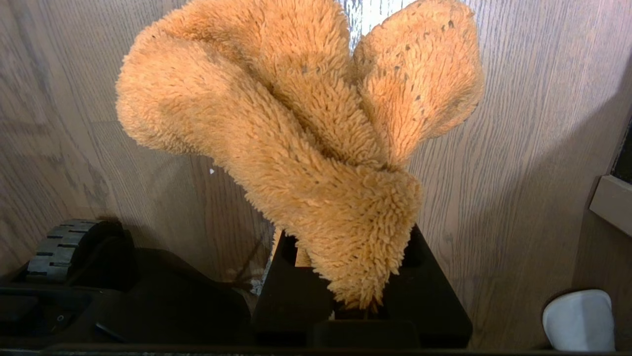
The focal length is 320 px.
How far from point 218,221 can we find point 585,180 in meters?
0.555

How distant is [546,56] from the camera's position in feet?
1.273

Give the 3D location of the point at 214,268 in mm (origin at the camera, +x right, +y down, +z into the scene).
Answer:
(-175, 151, 540)

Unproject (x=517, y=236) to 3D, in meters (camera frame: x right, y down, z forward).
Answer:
(0.320, 0.091, 0.506)

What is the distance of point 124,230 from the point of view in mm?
513

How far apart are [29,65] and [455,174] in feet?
1.940

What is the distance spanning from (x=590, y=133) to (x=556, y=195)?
97 mm

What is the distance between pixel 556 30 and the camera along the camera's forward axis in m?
0.376

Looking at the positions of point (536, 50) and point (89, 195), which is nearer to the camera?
point (536, 50)

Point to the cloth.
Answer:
[296, 138]

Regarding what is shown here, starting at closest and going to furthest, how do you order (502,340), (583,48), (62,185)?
(583,48), (62,185), (502,340)

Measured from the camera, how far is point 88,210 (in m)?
0.501

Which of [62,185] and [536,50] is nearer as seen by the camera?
[536,50]

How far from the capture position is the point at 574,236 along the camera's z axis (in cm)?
50.7

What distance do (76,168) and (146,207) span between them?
0.114 metres

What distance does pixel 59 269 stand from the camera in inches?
15.65

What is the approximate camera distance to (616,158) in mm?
443

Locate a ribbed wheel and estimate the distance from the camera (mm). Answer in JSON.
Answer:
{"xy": [55, 246], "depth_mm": 410}

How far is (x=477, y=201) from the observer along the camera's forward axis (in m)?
0.479
